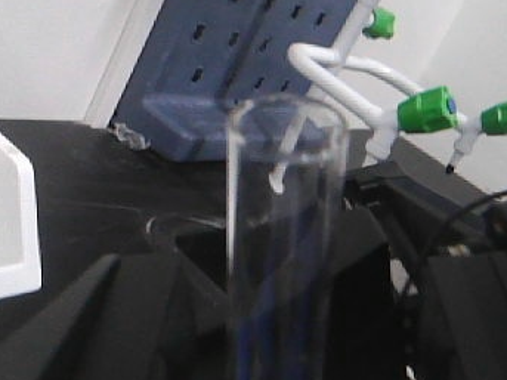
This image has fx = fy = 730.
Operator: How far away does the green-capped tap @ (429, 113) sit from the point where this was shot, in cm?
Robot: 67.0
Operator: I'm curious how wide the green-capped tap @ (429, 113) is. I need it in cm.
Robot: 5.3
